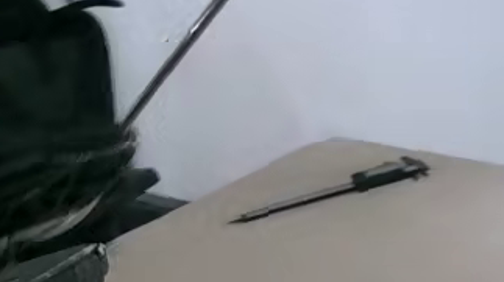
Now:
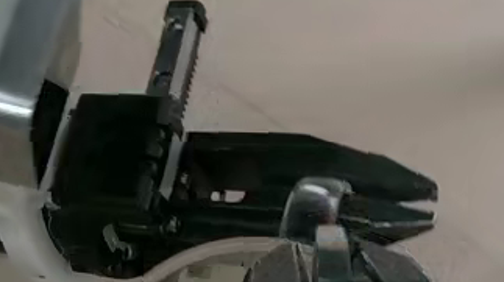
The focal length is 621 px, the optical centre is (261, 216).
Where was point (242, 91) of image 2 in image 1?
out of view
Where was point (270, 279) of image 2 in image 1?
on the gripper
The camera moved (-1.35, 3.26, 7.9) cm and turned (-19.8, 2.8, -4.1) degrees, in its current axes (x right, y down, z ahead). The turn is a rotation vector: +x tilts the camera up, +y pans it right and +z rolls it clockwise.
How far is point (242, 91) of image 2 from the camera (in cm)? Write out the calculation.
Match in image 1: out of view, so can't triangulate
Depth by eye ≈ 39.1 cm
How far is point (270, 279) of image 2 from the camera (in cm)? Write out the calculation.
Match in image 1: it moves with the camera, so can't triangulate
Depth by eye ≈ 8.0 cm
